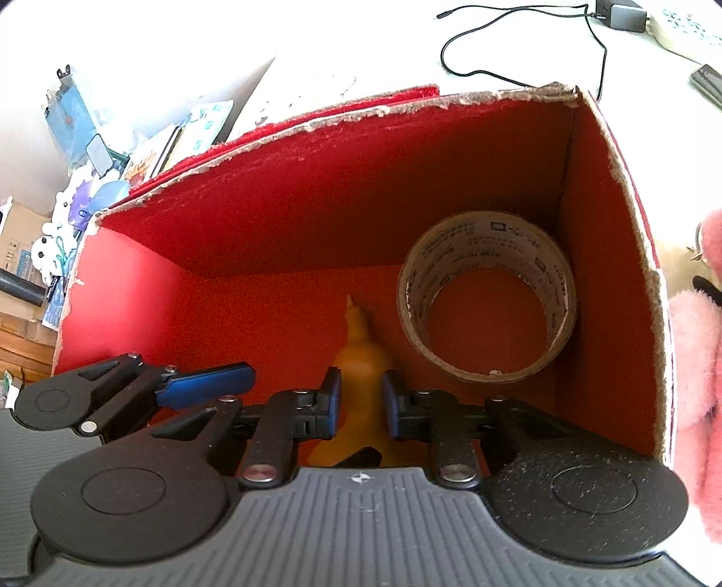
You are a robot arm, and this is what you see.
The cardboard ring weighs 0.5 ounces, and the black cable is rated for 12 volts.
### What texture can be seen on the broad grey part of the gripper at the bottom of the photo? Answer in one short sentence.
It has a texture of parallel ridges.

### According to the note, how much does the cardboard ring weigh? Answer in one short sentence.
The cardboard ring weighs 0.5 ounces.

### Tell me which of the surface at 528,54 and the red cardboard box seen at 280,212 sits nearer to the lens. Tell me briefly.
The closer one is the red cardboard box seen at 280,212.

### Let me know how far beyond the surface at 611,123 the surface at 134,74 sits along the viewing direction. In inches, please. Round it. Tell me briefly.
10 in.

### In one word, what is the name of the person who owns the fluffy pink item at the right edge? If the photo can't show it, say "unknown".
Unknown

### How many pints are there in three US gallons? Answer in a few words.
Twenty-four pints.

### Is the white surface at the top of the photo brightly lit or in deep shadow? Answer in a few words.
It is brightly lit.

